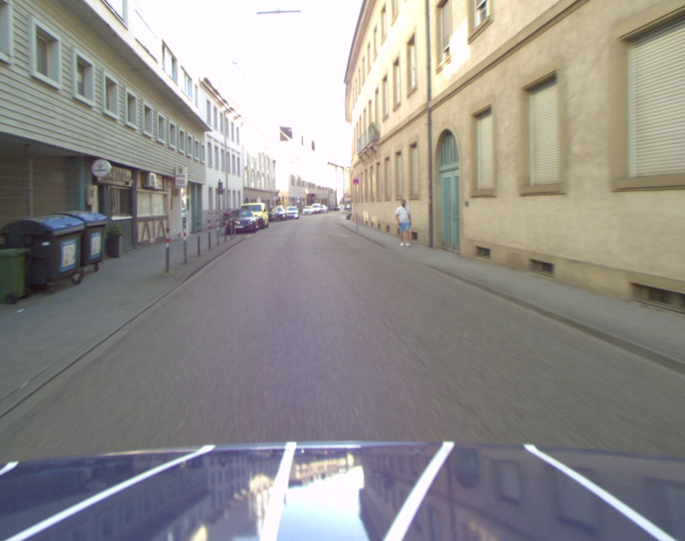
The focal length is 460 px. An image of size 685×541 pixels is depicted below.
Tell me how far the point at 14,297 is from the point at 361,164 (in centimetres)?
3007

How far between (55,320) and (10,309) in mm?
1246

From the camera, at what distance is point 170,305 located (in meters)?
8.16

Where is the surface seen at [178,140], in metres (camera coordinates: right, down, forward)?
(-7.87, -6.20, 20.75)

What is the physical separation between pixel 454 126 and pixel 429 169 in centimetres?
277

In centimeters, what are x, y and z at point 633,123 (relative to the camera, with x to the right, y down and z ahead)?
(411, -213, 693)

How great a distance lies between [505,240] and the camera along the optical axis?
1104 cm

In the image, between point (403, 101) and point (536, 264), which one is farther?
point (403, 101)

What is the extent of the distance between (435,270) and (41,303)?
28.3ft

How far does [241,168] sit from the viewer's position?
137 feet

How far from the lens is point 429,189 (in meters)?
16.6

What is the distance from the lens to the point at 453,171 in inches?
582

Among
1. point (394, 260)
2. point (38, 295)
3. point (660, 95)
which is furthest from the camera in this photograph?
point (394, 260)

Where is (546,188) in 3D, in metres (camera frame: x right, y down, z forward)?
(3.93, -1.65, 9.48)

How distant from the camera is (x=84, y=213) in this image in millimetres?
11607

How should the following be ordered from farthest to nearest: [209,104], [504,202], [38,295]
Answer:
1. [209,104]
2. [504,202]
3. [38,295]

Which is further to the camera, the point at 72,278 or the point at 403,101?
the point at 403,101

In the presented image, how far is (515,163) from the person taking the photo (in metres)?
10.3

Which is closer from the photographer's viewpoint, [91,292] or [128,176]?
[91,292]

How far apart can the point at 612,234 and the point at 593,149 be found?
1.37m

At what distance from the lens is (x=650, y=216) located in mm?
6697

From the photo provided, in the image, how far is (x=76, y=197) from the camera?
11402mm

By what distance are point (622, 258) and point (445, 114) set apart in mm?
8858
